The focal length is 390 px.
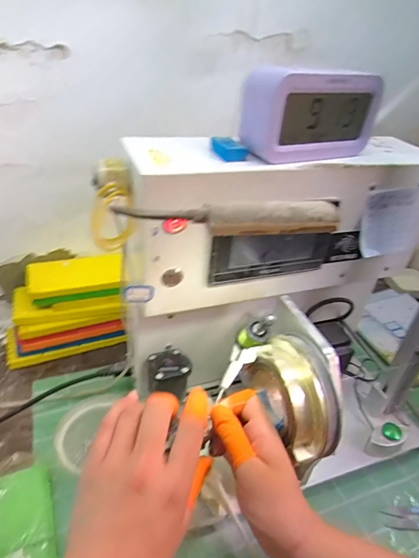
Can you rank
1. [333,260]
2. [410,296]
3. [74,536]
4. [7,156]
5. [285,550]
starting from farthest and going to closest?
[410,296] > [7,156] > [333,260] > [285,550] > [74,536]

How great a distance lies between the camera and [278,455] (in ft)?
1.114

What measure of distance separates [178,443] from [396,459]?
1.148 ft

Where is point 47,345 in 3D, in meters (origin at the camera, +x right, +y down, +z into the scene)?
(-0.240, 0.099, 0.576)

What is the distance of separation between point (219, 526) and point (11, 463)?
0.247m

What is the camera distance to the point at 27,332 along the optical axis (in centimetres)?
55.6

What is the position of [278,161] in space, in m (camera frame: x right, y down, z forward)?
(0.065, -0.110, 0.362)

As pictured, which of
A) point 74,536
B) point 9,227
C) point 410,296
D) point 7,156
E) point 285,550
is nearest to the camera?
point 74,536

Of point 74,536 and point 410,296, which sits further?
point 410,296

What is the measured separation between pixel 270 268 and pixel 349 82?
0.620ft

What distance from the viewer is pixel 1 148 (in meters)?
0.502

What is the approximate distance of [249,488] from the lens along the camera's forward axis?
323mm

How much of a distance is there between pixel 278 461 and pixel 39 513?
0.863 feet

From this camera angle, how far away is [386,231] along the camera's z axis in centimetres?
45.0

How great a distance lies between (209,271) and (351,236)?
17.0 cm

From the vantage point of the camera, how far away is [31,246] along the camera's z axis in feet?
1.941

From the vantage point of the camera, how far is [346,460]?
18.96 inches

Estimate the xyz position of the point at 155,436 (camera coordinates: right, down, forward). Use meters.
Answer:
(-0.042, 0.122, 0.301)

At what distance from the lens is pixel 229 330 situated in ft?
1.659

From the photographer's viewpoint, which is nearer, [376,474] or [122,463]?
[122,463]

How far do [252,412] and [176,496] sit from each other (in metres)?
0.112

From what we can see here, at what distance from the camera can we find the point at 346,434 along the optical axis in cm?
52.0

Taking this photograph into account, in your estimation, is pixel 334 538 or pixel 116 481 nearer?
pixel 116 481
